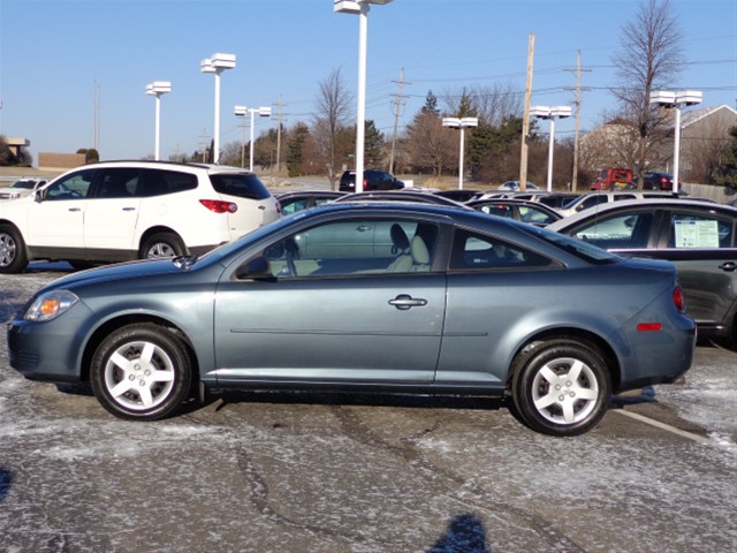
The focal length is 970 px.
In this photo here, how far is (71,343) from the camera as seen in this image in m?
6.46

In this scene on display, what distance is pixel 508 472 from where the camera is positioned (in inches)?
223

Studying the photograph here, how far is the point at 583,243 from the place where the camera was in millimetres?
7004

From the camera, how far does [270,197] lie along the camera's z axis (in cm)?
1458

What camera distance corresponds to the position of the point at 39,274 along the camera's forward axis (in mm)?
14891

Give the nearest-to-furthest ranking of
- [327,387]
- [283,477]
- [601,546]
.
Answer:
[601,546] < [283,477] < [327,387]

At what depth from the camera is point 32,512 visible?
15.8 feet

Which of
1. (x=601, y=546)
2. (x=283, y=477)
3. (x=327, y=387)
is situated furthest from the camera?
(x=327, y=387)

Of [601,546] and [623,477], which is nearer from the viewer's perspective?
[601,546]

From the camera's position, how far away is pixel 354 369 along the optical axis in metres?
6.38

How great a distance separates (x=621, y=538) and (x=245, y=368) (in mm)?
2733

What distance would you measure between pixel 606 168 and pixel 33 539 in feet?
185

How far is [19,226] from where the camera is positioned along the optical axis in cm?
1443

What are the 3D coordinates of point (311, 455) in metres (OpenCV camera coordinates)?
(-0.34, 1.08, 5.86)

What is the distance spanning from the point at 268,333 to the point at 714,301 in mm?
5025

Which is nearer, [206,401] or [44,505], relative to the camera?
[44,505]

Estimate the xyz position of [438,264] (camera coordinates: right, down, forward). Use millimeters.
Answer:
(467, -81, 6508)

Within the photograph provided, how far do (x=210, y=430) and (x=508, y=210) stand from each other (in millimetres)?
13378

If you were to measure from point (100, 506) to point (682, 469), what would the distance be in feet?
11.0

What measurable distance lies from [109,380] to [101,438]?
0.46 meters

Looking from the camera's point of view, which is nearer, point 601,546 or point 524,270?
point 601,546

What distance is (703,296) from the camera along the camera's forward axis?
9.45 meters

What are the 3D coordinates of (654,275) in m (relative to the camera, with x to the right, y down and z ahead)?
(1.94, 0.00, 6.59)
